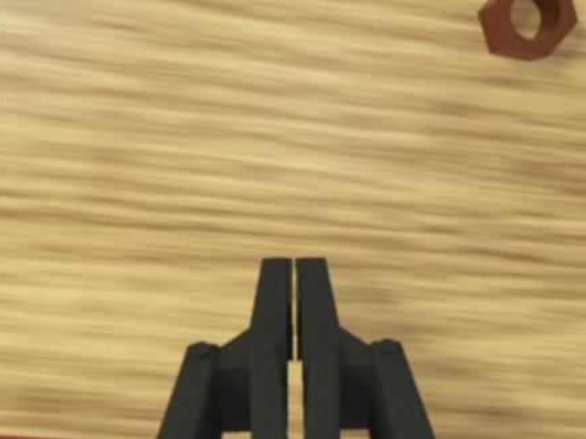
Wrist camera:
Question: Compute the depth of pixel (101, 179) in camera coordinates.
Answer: I'd estimate 19.2 centimetres.

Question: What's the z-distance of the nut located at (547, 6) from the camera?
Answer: 18.3 centimetres or so.

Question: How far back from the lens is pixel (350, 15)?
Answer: Estimated at 18.7 centimetres.

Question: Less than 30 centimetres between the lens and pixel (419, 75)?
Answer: yes

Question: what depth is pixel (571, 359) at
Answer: Maybe 21.2 centimetres.

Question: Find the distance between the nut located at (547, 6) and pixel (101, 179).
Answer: Estimated: 16.3 centimetres.

